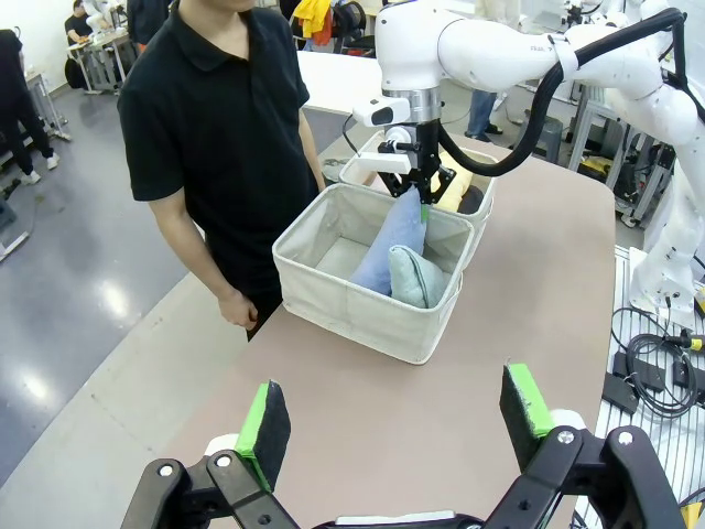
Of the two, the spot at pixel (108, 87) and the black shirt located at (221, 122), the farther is the spot at pixel (108, 87).
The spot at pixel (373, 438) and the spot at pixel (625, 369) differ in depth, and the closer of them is the spot at pixel (373, 438).
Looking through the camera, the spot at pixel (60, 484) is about 45.9 inches away.
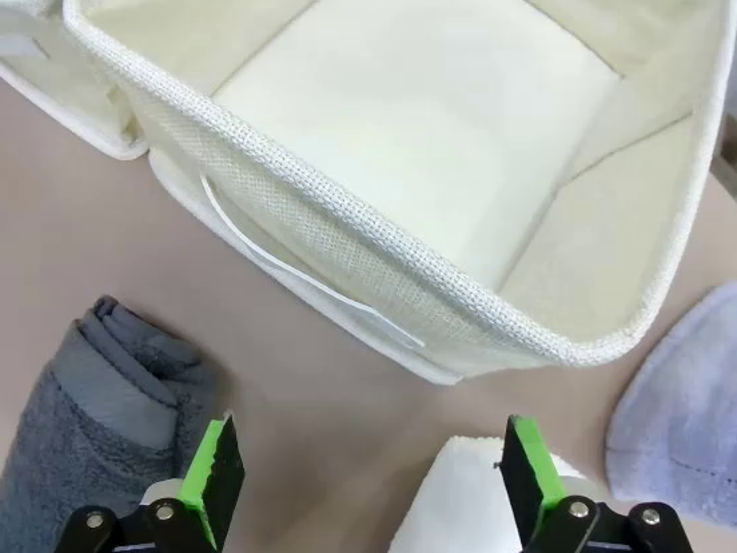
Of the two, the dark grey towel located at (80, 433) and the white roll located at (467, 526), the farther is the white roll.
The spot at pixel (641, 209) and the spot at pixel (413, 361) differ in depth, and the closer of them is the spot at pixel (641, 209).
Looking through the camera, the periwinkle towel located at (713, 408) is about 7.2 inches away.
